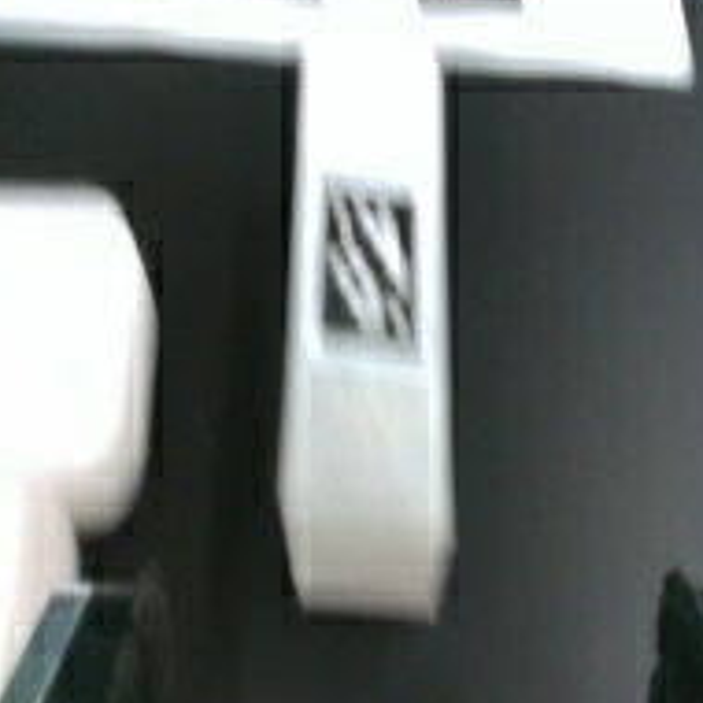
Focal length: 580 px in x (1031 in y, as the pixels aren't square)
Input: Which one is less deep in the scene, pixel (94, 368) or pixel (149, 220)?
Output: Pixel (94, 368).
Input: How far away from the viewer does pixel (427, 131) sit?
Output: Around 4.9 in.
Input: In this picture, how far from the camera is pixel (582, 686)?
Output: Around 5.0 in.
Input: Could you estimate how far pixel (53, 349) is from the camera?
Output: Around 4.7 in.
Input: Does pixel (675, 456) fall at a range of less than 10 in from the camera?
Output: Yes.
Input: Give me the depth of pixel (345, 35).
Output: Around 5.1 in.
